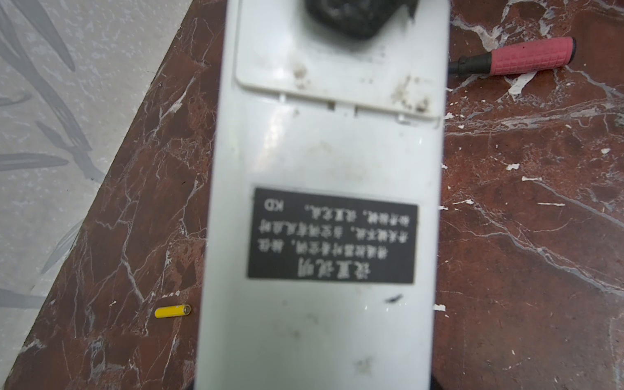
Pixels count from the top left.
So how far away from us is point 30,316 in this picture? Roughly 43.2 centimetres from the viewpoint.
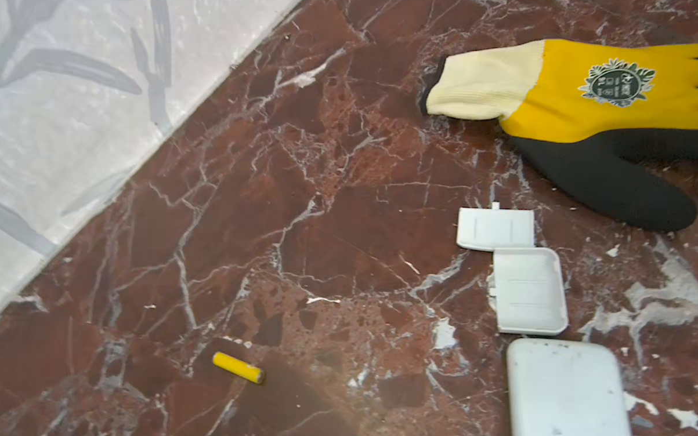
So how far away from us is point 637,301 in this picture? Roughly 27.7 centimetres from the viewpoint.
